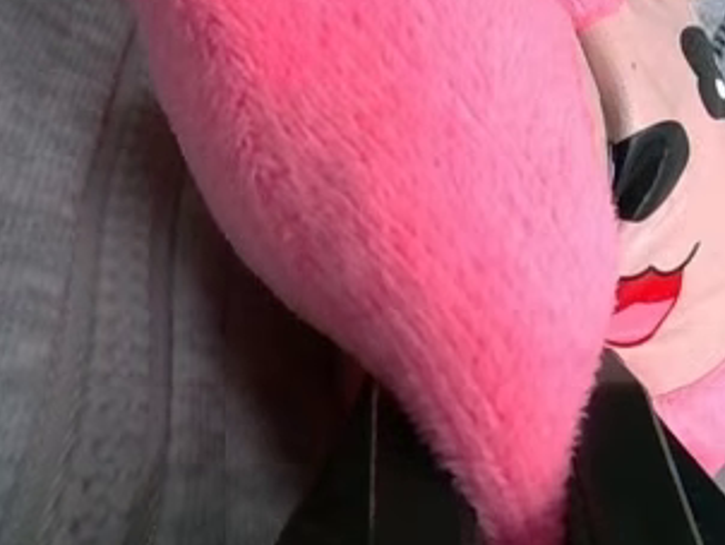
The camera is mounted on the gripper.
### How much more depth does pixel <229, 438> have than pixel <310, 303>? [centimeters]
2.2 cm.

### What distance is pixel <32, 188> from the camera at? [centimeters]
8.7 cm.

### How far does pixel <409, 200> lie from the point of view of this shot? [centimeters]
6.4 cm.

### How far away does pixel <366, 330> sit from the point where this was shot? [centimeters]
6.5 cm.

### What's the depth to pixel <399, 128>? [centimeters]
6.5 cm.

